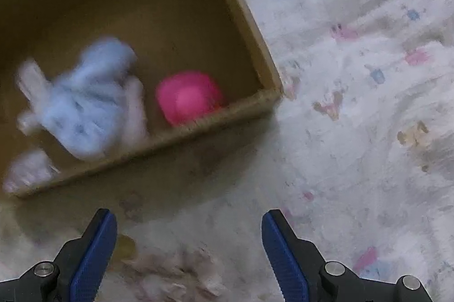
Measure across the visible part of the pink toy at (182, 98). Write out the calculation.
True size: about 4.5 cm
Edges: (159, 108), (217, 84)
Size in the image = sqrt((217 - 159)^2 + (108 - 84)^2) = 63 px
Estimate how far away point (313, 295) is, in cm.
6.6
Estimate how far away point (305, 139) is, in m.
0.161
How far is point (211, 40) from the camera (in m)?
0.208
